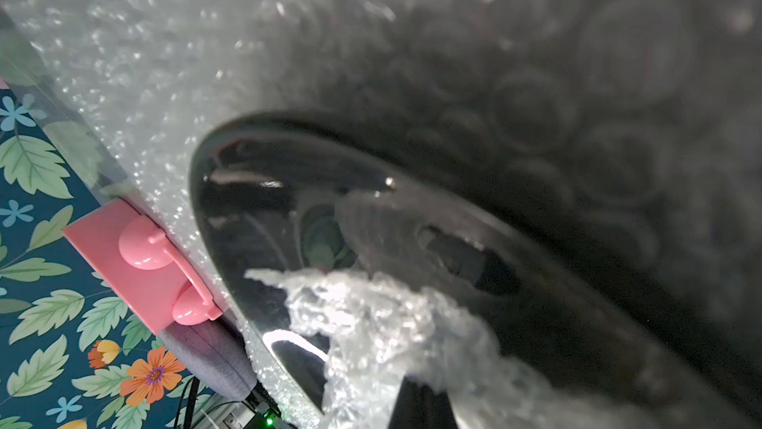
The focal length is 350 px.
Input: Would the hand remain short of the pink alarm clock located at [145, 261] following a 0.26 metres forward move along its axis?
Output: No.
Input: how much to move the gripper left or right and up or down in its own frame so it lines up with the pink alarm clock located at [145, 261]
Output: Left: 0.187 metres and down: 0.060 metres.
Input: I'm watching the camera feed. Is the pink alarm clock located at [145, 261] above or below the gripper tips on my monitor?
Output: Above.
